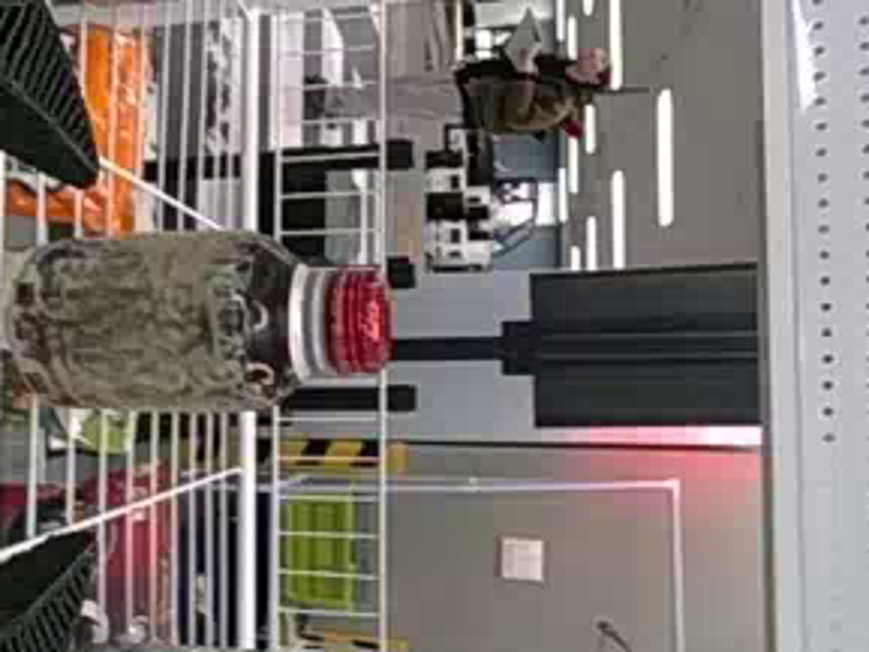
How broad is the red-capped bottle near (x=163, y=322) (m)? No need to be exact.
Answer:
about 0.06 metres
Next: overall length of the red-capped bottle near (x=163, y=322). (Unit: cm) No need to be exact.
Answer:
about 13 centimetres
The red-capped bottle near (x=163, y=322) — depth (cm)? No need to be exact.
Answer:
about 21 centimetres
